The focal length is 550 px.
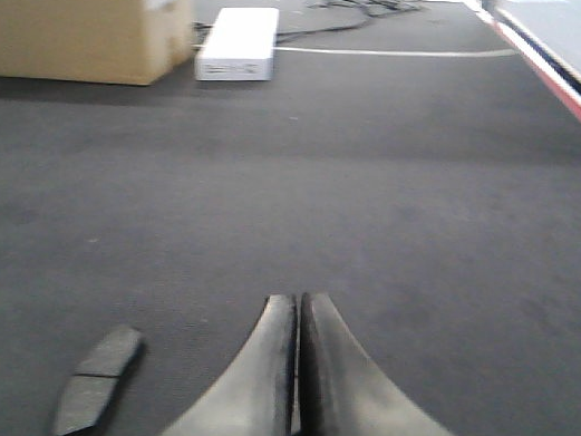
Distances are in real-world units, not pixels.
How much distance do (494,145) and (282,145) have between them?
0.981 ft

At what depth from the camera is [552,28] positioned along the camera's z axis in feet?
3.98

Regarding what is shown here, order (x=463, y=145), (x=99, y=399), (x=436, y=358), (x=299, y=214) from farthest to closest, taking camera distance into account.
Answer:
(x=463, y=145)
(x=299, y=214)
(x=436, y=358)
(x=99, y=399)

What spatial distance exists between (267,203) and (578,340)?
33.8 cm

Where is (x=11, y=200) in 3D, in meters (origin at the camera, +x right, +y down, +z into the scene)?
(-0.319, -0.021, 0.641)

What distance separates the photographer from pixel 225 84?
3.426ft

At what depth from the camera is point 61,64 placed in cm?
104.1

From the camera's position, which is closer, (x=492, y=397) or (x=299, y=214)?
(x=492, y=397)

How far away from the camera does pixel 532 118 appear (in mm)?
865

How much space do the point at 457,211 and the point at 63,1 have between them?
0.79m

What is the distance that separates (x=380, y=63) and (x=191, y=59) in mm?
411

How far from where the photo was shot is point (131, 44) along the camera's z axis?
3.267ft

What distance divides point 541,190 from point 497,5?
1.23m

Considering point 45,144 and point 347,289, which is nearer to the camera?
point 347,289

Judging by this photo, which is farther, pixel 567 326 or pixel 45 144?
pixel 45 144

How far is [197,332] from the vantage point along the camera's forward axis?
1.460 feet

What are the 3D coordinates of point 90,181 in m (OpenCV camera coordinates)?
(-0.245, -0.045, 0.683)

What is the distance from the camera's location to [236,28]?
1260mm

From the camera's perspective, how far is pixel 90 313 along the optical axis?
467 mm

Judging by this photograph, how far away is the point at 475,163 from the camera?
72.4 cm

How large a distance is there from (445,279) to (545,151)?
1.184 feet

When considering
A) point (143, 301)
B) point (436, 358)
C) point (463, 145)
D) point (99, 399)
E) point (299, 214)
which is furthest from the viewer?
point (463, 145)

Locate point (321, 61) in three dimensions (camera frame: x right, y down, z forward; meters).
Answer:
(0.068, -0.342, 1.197)
